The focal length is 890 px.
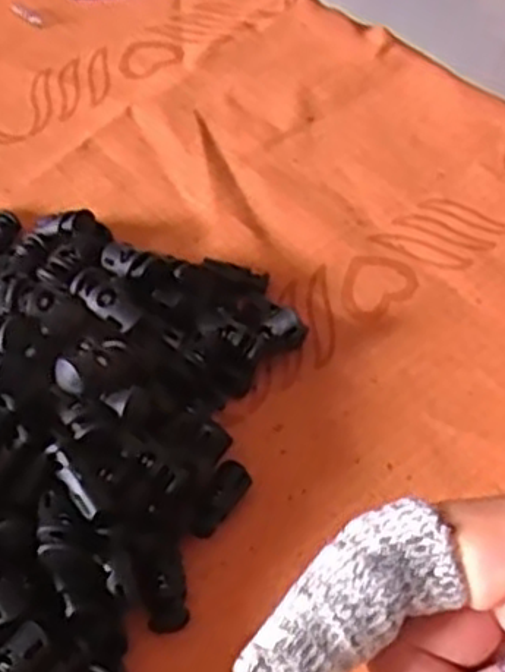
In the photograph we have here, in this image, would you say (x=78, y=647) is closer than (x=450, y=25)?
Yes

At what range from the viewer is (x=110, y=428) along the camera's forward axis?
0.281 meters

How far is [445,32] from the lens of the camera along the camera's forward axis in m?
1.707

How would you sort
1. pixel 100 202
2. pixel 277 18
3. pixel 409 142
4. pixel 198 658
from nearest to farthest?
pixel 198 658 < pixel 100 202 < pixel 409 142 < pixel 277 18

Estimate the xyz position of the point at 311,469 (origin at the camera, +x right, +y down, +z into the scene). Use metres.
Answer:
(0.021, 0.047, 0.317)

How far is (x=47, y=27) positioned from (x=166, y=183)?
0.132m

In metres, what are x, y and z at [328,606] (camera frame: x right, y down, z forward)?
(0.015, 0.053, 0.171)

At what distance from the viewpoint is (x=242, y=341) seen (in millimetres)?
330

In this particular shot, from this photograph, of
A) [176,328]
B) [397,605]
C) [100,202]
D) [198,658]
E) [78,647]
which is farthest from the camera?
[100,202]

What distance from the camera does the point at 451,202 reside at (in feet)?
1.346

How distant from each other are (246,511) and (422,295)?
0.418 ft

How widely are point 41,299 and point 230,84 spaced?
0.598 ft

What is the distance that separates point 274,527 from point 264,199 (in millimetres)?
160

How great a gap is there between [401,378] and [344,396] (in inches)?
0.97

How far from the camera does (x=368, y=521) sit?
0.181m

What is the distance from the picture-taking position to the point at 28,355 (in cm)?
30.1

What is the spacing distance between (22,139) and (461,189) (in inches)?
7.96

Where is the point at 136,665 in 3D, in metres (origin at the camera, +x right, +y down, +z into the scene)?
(-0.035, 0.101, 0.266)

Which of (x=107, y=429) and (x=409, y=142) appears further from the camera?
(x=409, y=142)

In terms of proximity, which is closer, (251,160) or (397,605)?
(397,605)

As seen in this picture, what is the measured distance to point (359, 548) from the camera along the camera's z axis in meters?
0.176

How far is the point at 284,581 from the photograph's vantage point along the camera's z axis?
0.291m

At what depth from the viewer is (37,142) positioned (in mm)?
414
